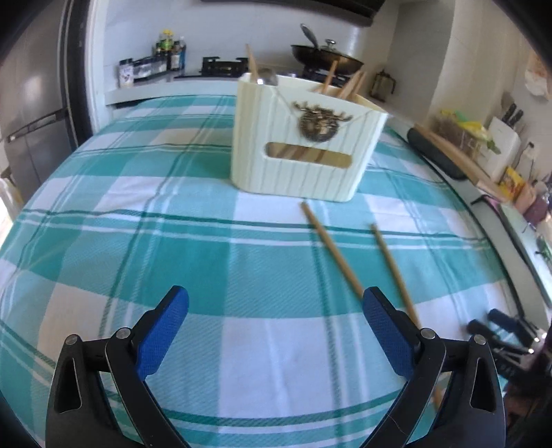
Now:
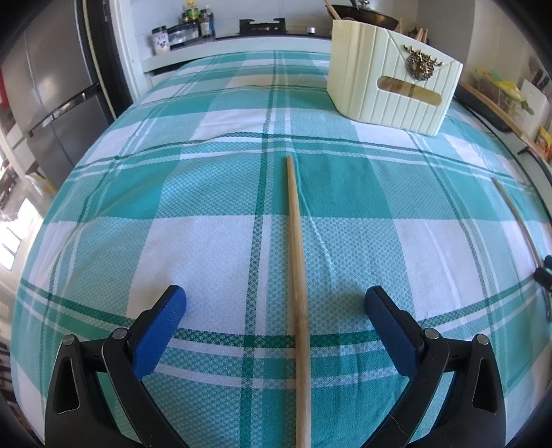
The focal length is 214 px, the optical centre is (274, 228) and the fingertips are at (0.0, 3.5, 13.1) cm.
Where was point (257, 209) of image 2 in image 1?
[111, 291]
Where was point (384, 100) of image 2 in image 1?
[274, 169]
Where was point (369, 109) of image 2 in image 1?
[257, 180]
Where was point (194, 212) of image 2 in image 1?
[78, 283]
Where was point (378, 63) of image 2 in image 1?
[262, 128]
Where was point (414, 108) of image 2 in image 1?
[314, 174]
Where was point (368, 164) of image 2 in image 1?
[226, 250]
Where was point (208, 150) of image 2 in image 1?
[100, 224]
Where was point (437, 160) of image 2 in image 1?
[330, 236]
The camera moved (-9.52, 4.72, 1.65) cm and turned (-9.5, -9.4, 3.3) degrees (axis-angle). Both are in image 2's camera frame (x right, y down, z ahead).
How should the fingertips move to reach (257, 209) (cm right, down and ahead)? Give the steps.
In image 1: (111, 291)
Lens distortion: too large to triangulate
Depth ≈ 14.2 cm
Right of the camera = (x − centre x) × depth / focal length = (257 − 274) × 14.2 / 214 = -1.1 cm
Down from the camera = (y − centre y) × depth / focal length = (209 − 228) × 14.2 / 214 = -1.3 cm
From the fingertips = (right, down, depth) − fingertips = (-1.1, -1.3, 14.2) − (0.0, 3.5, 13.1) = (-1.1, -4.8, 1.1) cm
Would closing now pinch that exact spot? no
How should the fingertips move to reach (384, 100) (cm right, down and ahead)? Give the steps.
In image 1: (274, 169)
Lens distortion: too large to triangulate
Depth ≈ 18.8 cm
Right of the camera ≈ 12.6 cm
Down from the camera ≈ -14.6 cm
From the fingertips = (right, down, depth) − fingertips = (12.6, -14.6, 18.8) − (0.0, 3.5, 13.1) = (12.6, -18.1, 5.7) cm
Would closing now pinch that exact spot? no
